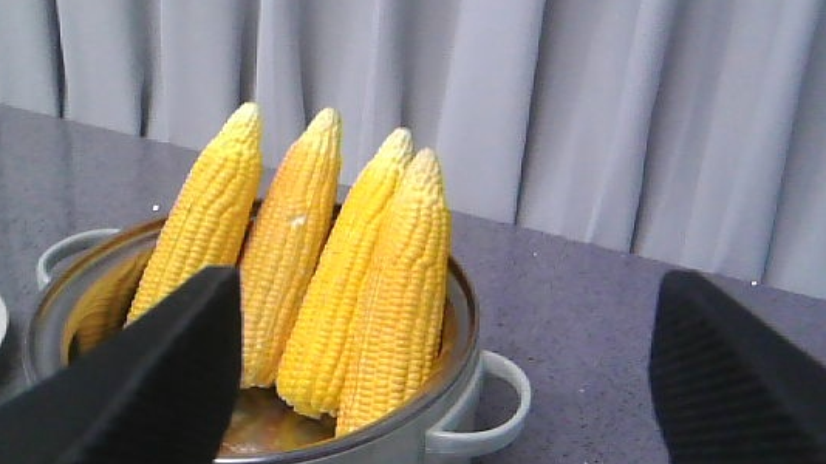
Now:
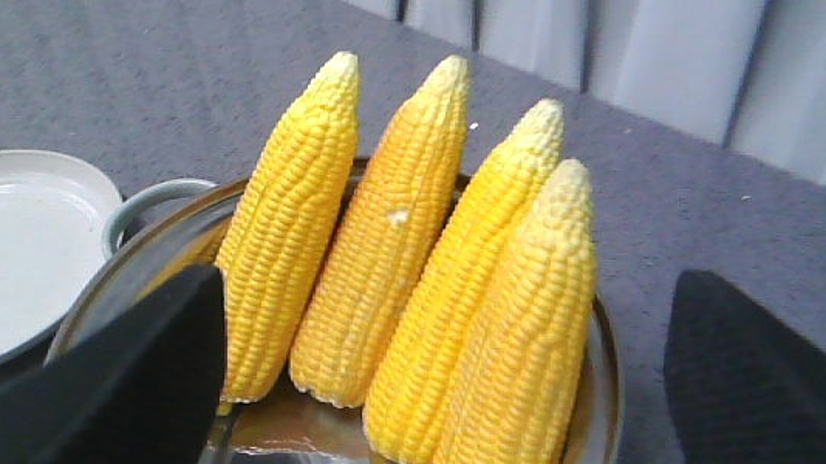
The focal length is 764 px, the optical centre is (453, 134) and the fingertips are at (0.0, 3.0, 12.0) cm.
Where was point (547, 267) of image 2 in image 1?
[419, 213]
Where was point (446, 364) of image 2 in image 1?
[346, 317]
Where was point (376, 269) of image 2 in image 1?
[282, 263]
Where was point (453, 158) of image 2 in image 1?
[334, 179]
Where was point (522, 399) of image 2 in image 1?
[410, 305]
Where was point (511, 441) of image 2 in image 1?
[405, 338]
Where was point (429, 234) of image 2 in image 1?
[320, 236]
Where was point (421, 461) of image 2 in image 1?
[330, 400]
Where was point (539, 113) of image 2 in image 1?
[395, 136]
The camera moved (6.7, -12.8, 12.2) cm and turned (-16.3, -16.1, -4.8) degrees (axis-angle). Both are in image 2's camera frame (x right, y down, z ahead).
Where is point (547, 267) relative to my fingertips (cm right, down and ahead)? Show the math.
Same point in image 1: (419, 213)
Lens distortion: small
Without the rotation = (419, 213) rotated by (16.3, 16.1, 4.8) degrees = (642, -2)
Disparity in y = -2 - 267 = -269 px
Pixels from centre = -2 - 134 = -136 px
Depth = (focal length * move down - pixels from centre * move ahead) / disparity = (764 * (-12.8) - (-136) * 12.2) / (-269) = (-9779.2 - (-1659.2)) / (-269) = -8120 / (-269) = 30.2 cm
Right of the camera = (x - centre x) * depth / focal length = (547 - 453) * 30.2 / 764 = 3.7 cm
Down from the camera = (y - centre y) * depth / focal length = (267 - 134) * 30.2 / 764 = 5.3 cm
Offset = (right, down, depth) - fingertips = (3.7, 5.3, 30.2) - (0.0, 3.0, 12.0) = (3.7, 2.3, 18.2) cm
Between the fingers? no
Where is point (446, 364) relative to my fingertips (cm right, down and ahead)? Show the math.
Same point in image 1: (346, 317)
Lens distortion: small
Without the rotation = (346, 317) rotated by (16.3, 16.1, 4.8) degrees = (558, 95)
Disparity in y = 95 - 364 = -269 px
Pixels from centre = 95 - 134 = -39 px
Depth = (focal length * move down - pixels from centre * move ahead) / disparity = (764 * (-12.8) - (-39) * 12.2) / (-269) = (-9779.2 - (-475.8)) / (-269) = -9303.4 / (-269) = 34.6 cm
Right of the camera = (x - centre x) * depth / focal length = (446 - 453) * 34.6 / 764 = -0.3 cm
Down from the camera = (y - centre y) * depth / focal length = (364 - 134) * 34.6 / 764 = 10.4 cm
Offset = (right, down, depth) - fingertips = (-0.3, 10.4, 34.6) - (0.0, 3.0, 12.0) = (-0.3, 7.4, 22.6) cm
Between the fingers? no
